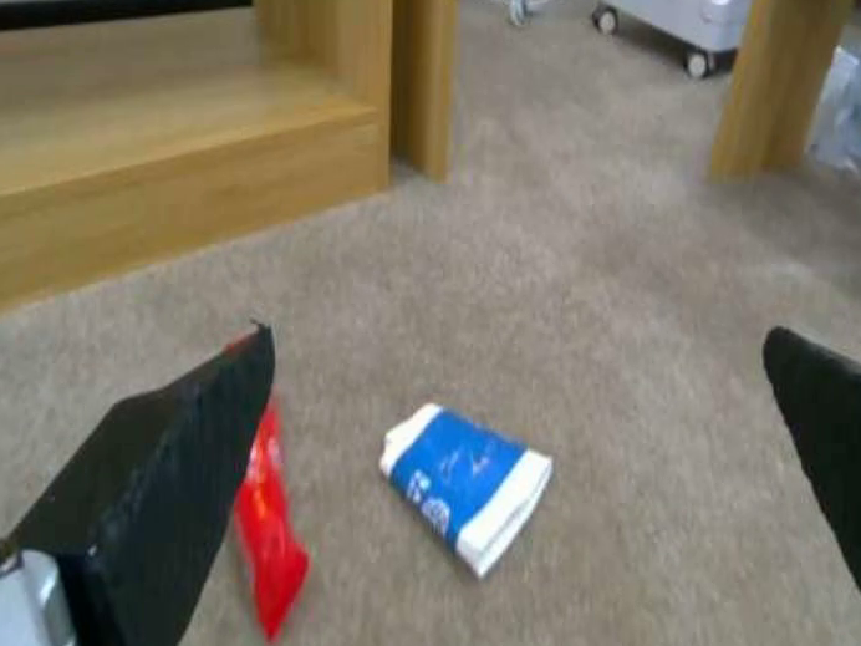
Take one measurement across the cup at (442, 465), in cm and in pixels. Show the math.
Real span ≈ 12.5 cm
Endpoints: (393, 428), (524, 526)
Span in the image = √((524 - 393)² + (526 - 428)²) = 164 px
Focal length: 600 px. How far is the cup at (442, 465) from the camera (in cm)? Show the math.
Depth = focal length × real span / span in the image = 600 × 12.5 / 164 = 45.7 cm
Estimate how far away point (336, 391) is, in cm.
54.8
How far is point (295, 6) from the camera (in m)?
0.858
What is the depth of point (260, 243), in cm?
69.0
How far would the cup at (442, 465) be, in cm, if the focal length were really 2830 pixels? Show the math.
Depth = focal length × real span / span in the image = 2830 × 12.5 / 164 = 215.7 cm
